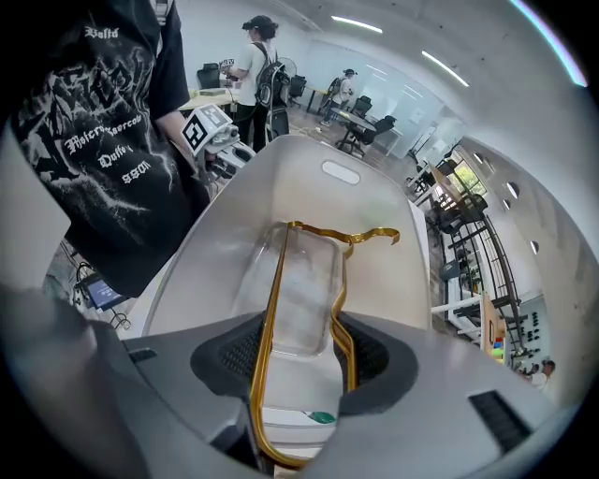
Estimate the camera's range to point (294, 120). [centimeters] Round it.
Roughly 309 cm
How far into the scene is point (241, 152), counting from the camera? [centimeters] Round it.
Roughly 26 cm
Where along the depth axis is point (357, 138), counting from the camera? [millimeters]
Roughly 2668 mm
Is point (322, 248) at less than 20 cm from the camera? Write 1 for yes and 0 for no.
0
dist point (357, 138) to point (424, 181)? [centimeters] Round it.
Roughly 202 cm
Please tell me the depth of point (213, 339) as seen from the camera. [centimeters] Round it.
Roughly 6 cm
